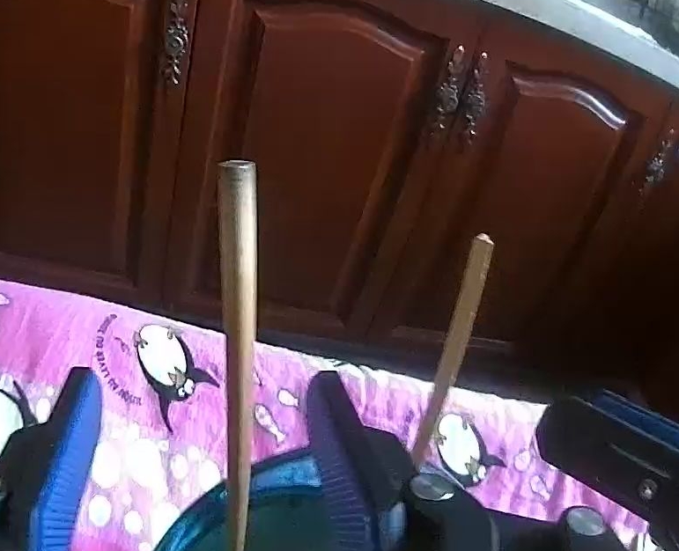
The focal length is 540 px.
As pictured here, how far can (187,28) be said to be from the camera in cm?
66.5

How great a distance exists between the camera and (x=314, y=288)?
0.981 metres

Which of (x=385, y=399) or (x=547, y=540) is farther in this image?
(x=385, y=399)

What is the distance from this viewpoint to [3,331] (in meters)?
0.280

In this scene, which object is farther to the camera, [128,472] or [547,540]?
[128,472]

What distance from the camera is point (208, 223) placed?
876 mm

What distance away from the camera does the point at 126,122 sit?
0.746 metres

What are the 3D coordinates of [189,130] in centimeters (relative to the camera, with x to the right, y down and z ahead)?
(-21.8, -21.7, 76.7)

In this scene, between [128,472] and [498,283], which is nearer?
[128,472]

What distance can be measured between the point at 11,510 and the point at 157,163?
0.796m

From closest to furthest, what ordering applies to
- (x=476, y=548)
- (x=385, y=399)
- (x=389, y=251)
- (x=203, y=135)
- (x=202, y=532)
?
(x=476, y=548) → (x=202, y=532) → (x=385, y=399) → (x=203, y=135) → (x=389, y=251)

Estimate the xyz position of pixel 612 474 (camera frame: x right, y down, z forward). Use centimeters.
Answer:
(7.4, 5.0, 12.2)

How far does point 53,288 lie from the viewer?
0.938 metres

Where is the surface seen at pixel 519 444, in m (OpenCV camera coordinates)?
(0.122, 0.108, 0.332)

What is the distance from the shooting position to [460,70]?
74.3cm

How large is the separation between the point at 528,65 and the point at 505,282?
40.8 cm

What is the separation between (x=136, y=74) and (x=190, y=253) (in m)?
0.331

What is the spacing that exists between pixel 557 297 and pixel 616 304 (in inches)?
6.35

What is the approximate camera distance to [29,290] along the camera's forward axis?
30.3 centimetres

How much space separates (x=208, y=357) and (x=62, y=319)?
92 mm

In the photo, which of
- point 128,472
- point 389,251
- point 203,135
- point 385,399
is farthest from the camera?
point 389,251

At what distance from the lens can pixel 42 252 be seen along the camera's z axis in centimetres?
88.3

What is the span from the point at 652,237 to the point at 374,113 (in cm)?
62.8
